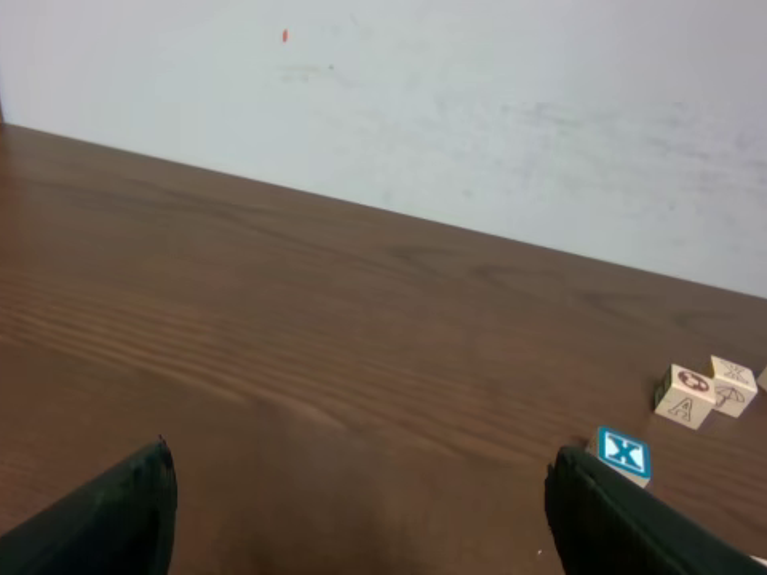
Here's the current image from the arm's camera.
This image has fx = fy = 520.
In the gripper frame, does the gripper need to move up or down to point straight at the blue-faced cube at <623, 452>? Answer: down
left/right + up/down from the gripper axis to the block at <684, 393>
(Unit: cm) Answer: right by 22.9 / down by 15.7
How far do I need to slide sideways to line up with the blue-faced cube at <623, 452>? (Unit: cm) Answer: right by 15.2
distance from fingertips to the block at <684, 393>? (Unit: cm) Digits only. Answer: 35.8
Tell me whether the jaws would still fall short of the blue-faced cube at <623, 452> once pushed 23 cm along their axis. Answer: no
